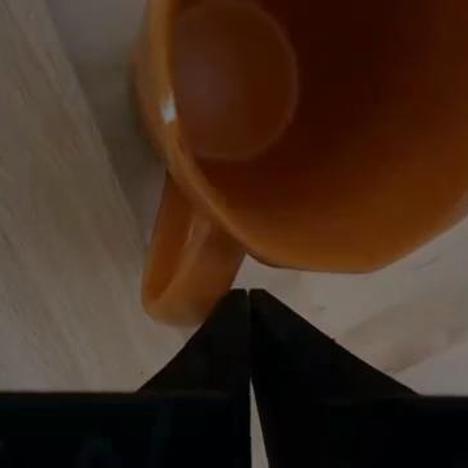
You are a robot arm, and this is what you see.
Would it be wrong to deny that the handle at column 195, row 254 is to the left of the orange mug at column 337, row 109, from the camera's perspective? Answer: yes
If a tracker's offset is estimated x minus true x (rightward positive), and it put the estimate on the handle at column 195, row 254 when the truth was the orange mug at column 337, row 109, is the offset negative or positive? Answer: negative
